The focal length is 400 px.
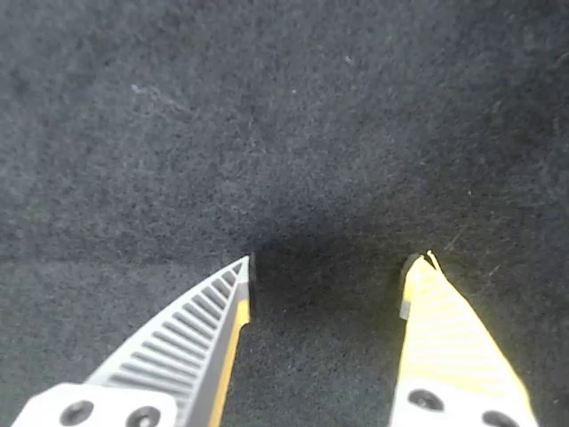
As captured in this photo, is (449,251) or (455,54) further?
(449,251)

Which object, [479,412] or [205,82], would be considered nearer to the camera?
[479,412]

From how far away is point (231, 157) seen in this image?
0.109m

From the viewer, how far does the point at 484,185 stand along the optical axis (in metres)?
0.111

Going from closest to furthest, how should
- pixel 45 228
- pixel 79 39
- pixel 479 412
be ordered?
pixel 479 412 → pixel 79 39 → pixel 45 228

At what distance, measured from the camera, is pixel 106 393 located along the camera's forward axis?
7.2 centimetres

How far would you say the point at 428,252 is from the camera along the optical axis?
11.9 cm

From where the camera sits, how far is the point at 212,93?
10.2 cm

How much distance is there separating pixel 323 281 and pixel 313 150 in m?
0.041

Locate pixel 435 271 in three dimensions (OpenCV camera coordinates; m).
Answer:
(0.044, 0.017, 0.110)

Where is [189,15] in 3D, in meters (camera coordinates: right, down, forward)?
(-0.020, -0.045, 0.095)

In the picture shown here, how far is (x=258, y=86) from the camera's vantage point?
0.101 metres

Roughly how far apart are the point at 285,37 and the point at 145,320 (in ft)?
0.311

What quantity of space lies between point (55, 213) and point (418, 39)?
0.350 ft

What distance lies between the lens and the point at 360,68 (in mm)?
100

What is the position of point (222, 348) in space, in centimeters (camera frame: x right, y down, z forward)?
(-1.2, 3.2, 9.2)

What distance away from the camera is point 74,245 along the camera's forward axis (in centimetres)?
11.9

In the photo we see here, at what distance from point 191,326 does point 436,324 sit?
56mm

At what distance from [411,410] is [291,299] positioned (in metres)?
0.061

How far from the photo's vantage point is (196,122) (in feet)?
0.344

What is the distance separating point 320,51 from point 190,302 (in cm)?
6.9

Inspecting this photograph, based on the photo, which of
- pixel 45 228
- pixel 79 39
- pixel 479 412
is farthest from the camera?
pixel 45 228
